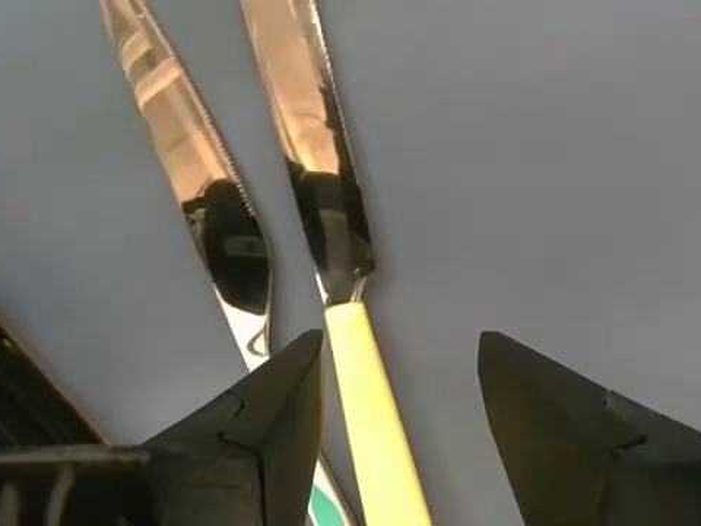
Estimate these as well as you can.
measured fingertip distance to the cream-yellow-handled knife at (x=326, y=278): 2.5 cm
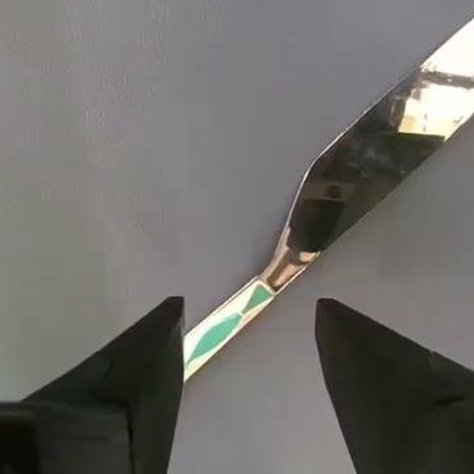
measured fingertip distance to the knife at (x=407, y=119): 5.8 cm
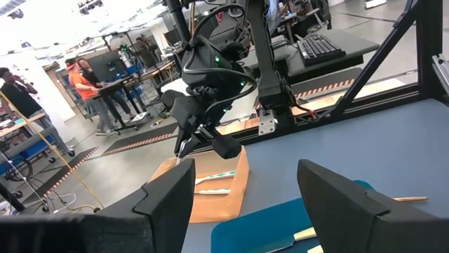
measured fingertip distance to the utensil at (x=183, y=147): 35.8 cm
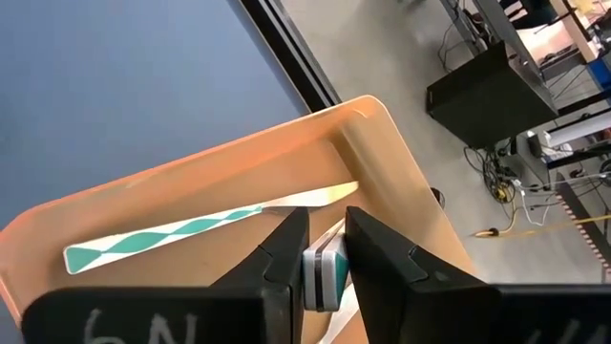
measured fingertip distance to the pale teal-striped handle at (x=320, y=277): 3.3 cm
